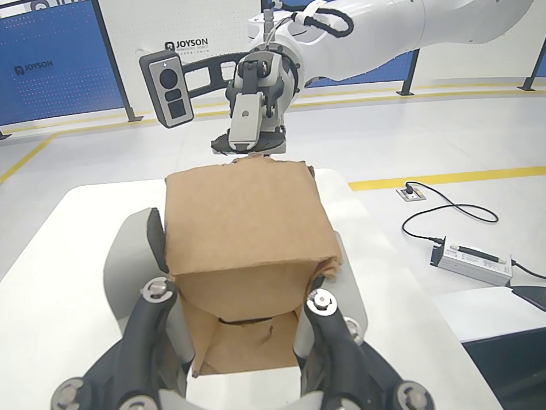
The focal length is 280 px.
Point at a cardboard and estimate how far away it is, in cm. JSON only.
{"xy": [249, 231], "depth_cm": 11.7}
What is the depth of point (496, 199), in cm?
141.5
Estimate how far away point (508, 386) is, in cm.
50.0
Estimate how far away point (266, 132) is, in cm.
24.3
